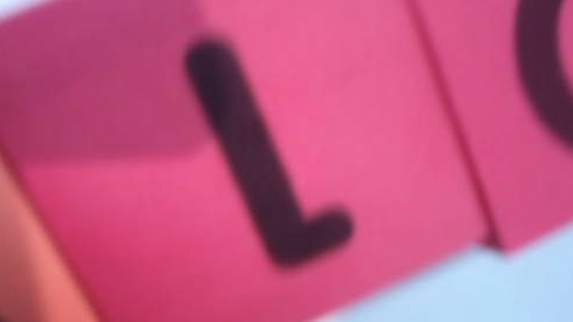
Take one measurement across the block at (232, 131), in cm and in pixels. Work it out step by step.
Actual size ≈ 5.4 cm
Edges: (47, 223), (419, 39)
Size in pixels = √((419 − 47)² + (223 − 39)²) = 415 px
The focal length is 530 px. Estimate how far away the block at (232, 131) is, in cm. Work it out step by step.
Depth = focal length × actual size / size in pixels = 530 × 5.4 / 415 = 6.9 cm
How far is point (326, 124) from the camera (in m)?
0.07
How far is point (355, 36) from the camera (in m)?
0.07
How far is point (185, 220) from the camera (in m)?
0.07
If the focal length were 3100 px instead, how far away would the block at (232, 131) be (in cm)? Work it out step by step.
Depth = focal length × actual size / size in pixels = 3100 × 5.4 / 415 = 40.3 cm
